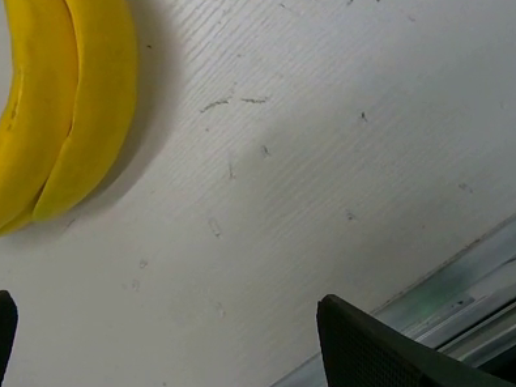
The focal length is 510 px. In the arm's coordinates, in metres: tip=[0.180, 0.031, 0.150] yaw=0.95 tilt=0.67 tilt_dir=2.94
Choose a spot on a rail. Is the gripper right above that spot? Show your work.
Rail: pixel (502, 280)
Spot straight below the gripper: (256, 210)
Gap right in the picture ≈ 0.127 m
Gap up in the picture ≈ -0.028 m
Picture right, in the arm's axes = (cos(yaw), sin(yaw)) = (cos(0.95), sin(0.95)) = (0.582, 0.813)
Picture up, in the arm's axes = (-sin(yaw), cos(yaw)) = (-0.813, 0.582)
Move = gap right × picture right + gap up × picture up = 0.127 × (0.582, 0.813) + (-0.028) × (-0.813, 0.582) = (0.097, 0.087) m
New position = tip + move = (0.180, 0.031) + (0.097, 0.087) = (0.277, 0.118) m
Distance to move = √(0.097² + 0.087²) = 0.130 m
Lined up (within 0.02 m)? 0.130 ≥ 0.02, so no
